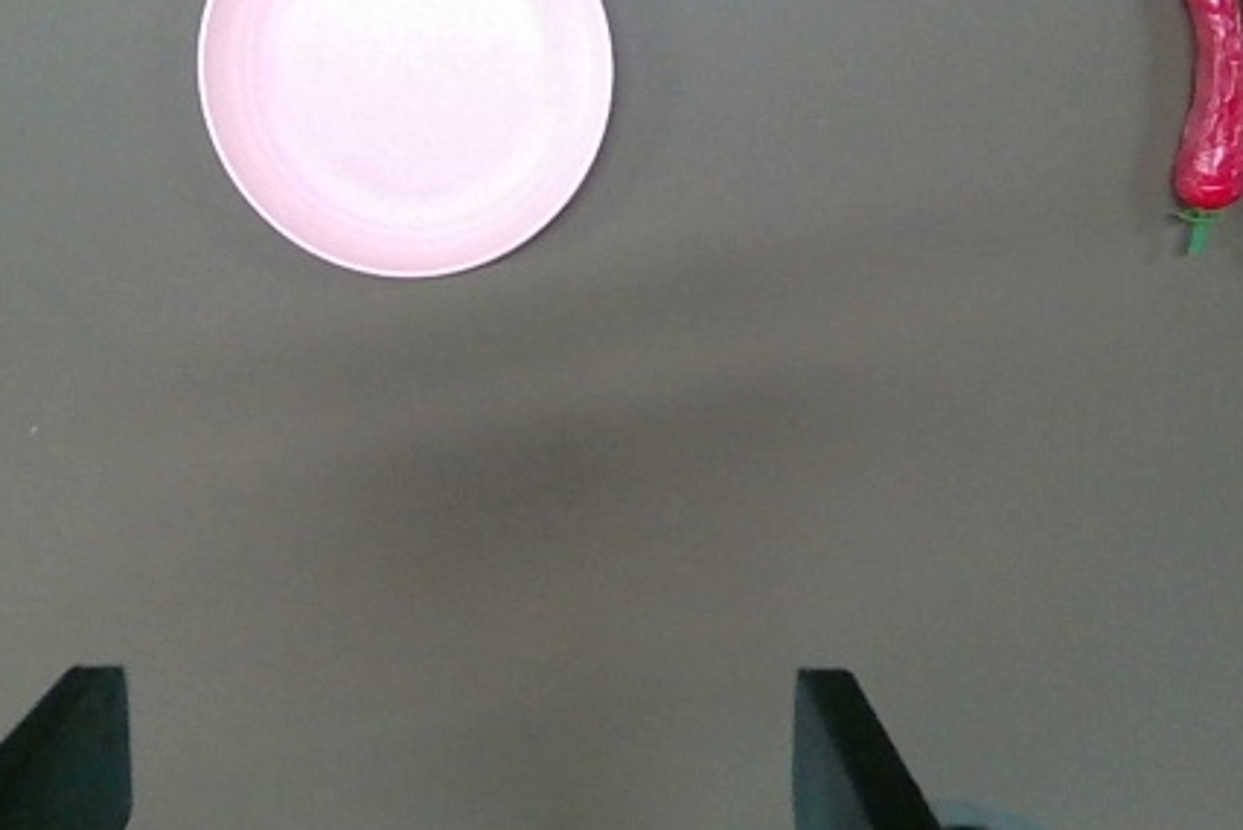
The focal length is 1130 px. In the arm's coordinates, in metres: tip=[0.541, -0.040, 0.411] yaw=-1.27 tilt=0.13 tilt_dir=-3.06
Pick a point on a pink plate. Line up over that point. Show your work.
Pink plate: pixel (406, 42)
Going straight down, the gripper lands at: (537, 221)
Offset right in the image ≈ -0.063 m
Offset up in the image ≈ 0.087 m
Image right, in the arm's axes = (cos(yaw), sin(yaw)) = (cos(-1.27), sin(-1.27)) = (0.296, -0.955)
Image up, in the arm's axes = (-sin(yaw), cos(yaw)) = (0.955, 0.296)
Move = offset right * image right + offset up * image up = -0.063 * (0.296, -0.955) + 0.087 * (0.955, 0.296) = (0.064, 0.086) m
Target = tip + move = (0.541, -0.040) + (0.064, 0.086) = (0.605, 0.046) m
Distance to move = sqrt(0.064^2 + 0.086^2) = 0.107 m
Already lined up (within 0.02 m)? 0.107 >= 0.02, so no
